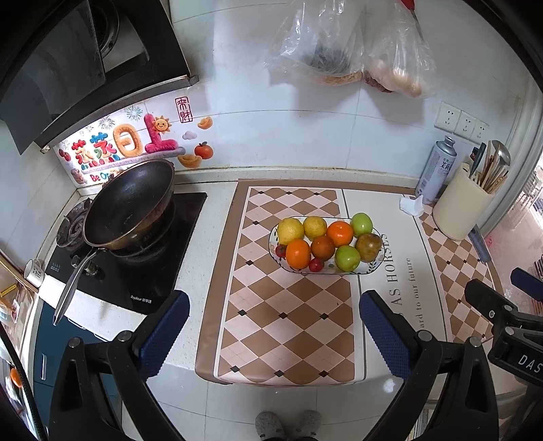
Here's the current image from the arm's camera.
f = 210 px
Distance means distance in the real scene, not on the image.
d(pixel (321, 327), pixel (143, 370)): 37.8cm
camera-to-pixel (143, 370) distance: 5.5cm
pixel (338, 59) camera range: 27.8cm
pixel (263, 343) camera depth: 36.0cm
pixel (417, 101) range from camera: 38.6cm
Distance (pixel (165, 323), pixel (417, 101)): 67.2cm
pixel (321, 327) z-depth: 37.4cm
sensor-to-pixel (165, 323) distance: 7.9cm
